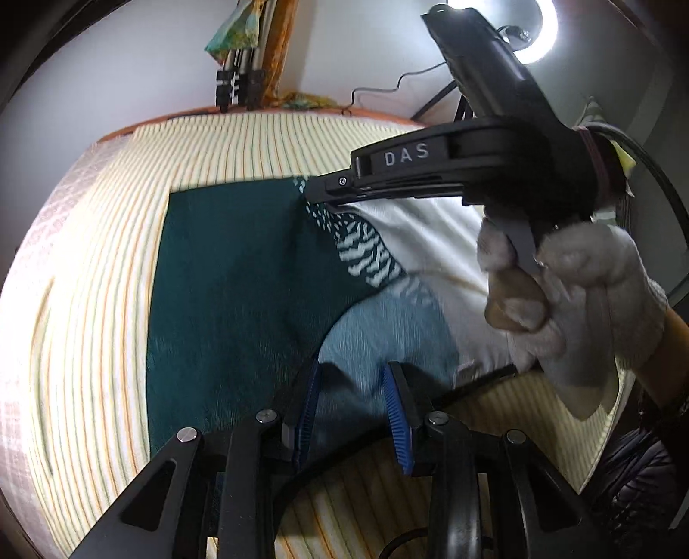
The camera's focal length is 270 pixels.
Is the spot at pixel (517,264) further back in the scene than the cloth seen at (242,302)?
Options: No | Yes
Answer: No
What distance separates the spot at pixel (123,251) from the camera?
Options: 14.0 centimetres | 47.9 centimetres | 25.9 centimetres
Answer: 14.0 centimetres
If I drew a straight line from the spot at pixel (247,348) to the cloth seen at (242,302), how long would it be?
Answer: 2.8 centimetres
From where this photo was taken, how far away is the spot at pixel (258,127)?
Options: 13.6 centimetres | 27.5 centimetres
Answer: 27.5 centimetres
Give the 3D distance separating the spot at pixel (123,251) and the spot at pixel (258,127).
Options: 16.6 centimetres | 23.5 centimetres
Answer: 23.5 centimetres
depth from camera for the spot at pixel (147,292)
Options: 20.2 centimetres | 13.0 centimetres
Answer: 13.0 centimetres
